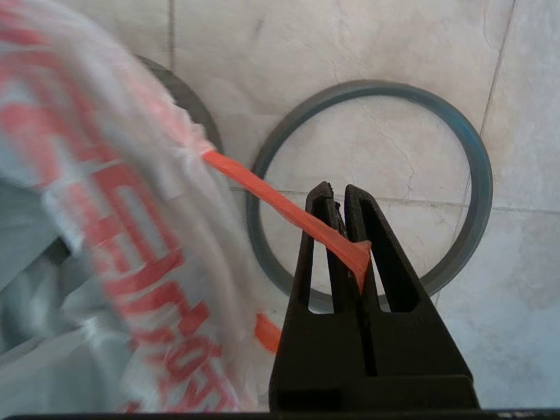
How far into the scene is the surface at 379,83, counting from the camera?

About 344 millimeters

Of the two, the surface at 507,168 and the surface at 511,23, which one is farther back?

The surface at 507,168

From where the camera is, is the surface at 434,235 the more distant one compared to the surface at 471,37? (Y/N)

Y

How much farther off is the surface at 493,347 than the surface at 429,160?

About 93 millimeters

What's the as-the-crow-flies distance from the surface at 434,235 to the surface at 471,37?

About 203 millimeters

